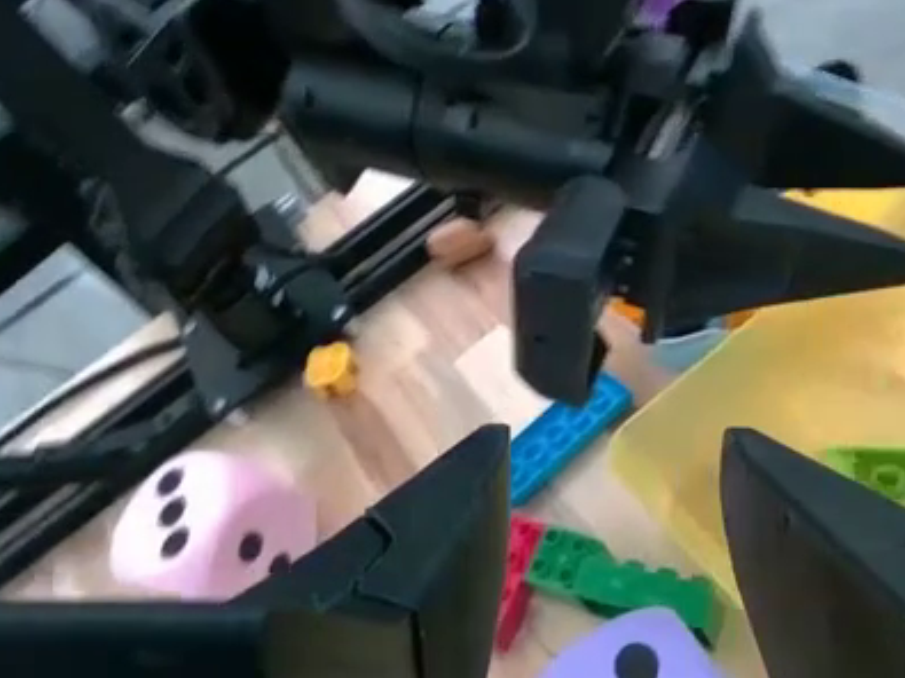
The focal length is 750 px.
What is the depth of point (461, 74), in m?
0.22
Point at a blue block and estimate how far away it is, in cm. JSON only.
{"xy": [564, 429], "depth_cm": 43.0}
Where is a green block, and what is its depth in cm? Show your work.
Pixel: (564, 546)
Opposite edges: (553, 595), (576, 535)
Size in the image = sqrt((576 - 553)**2 + (595 - 535)**2) = 64 px
Real size ~ 3.1 cm
Distance = focal length * real size / size in the image = 750 * 3.1 / 64 = 36.3 cm
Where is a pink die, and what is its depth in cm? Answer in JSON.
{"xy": [218, 523], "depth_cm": 39.5}
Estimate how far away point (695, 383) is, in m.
0.36
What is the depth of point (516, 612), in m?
0.38
